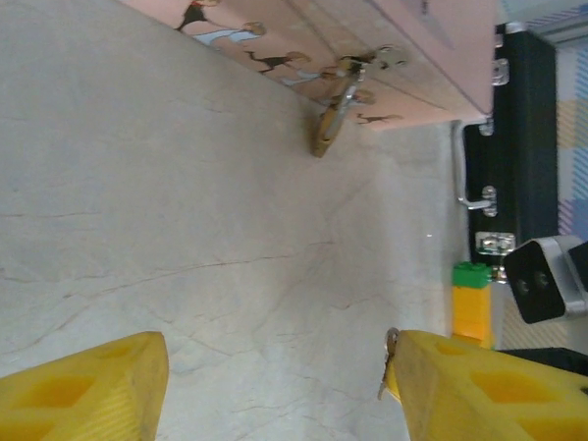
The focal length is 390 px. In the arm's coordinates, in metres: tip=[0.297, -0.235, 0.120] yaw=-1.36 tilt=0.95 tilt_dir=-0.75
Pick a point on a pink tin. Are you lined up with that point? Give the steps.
Pink tin: pixel (430, 28)
Where the gripper would land, going straight down: (97, 298)
Error right in the image ≈ 0.120 m
Error up in the image ≈ 0.125 m
Image right, in the arm's axes = (cos(yaw), sin(yaw)) = (cos(-1.36), sin(-1.36)) = (0.209, -0.978)
Image up, in the arm's axes = (-sin(yaw), cos(yaw)) = (0.978, 0.209)
Move = error right * image right + error up * image up = 0.120 * (0.209, -0.978) + 0.125 * (0.978, 0.209) = (0.147, -0.091) m
Target = tip + move = (0.297, -0.235) + (0.147, -0.091) = (0.444, -0.326) m
Length of the move = sqrt(0.147^2 + (-0.091)^2) = 0.173 m
Lined up (within 0.02 m)? 0.173 >= 0.02, so no
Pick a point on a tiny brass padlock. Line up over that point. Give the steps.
Tiny brass padlock: pixel (324, 133)
Where the gripper would land, going straight down: (97, 298)
Error right in the image ≈ 0.119 m
Error up in the image ≈ 0.082 m
Image right, in the arm's axes = (cos(yaw), sin(yaw)) = (cos(-1.36), sin(-1.36)) = (0.209, -0.978)
Image up, in the arm's axes = (-sin(yaw), cos(yaw)) = (0.978, 0.209)
Move = error right * image right + error up * image up = 0.119 * (0.209, -0.978) + 0.082 * (0.978, 0.209) = (0.105, -0.099) m
Target = tip + move = (0.297, -0.235) + (0.105, -0.099) = (0.402, -0.334) m
Length of the move = sqrt(0.105^2 + (-0.099)^2) = 0.144 m
Lined up before the move (within 0.02 m)? 0.144 >= 0.02, so no
